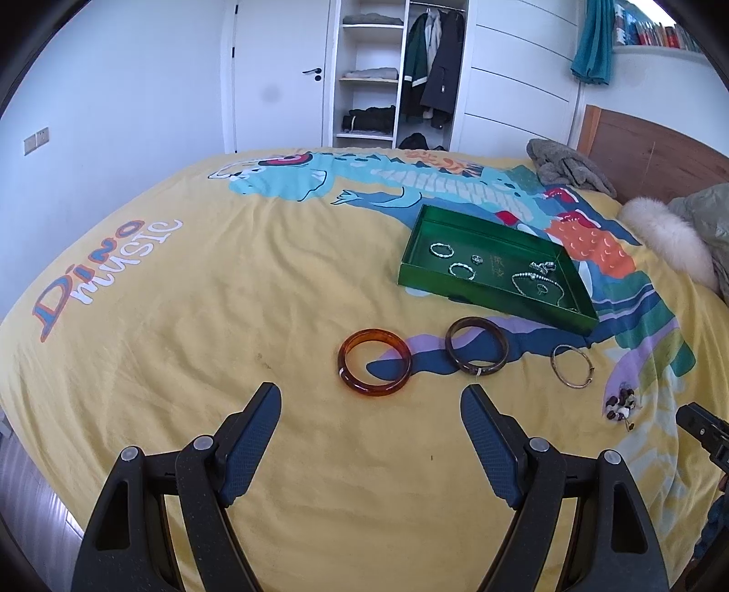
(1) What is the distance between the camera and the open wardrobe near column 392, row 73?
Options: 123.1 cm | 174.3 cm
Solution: 123.1 cm
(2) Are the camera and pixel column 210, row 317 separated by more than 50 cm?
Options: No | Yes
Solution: No
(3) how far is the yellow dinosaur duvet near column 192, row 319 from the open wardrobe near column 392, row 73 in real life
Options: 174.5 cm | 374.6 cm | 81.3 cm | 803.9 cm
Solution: 174.5 cm
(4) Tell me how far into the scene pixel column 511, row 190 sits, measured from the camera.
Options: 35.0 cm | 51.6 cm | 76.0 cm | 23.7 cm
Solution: 76.0 cm
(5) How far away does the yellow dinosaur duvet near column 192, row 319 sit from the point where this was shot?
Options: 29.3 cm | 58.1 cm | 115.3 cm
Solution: 29.3 cm
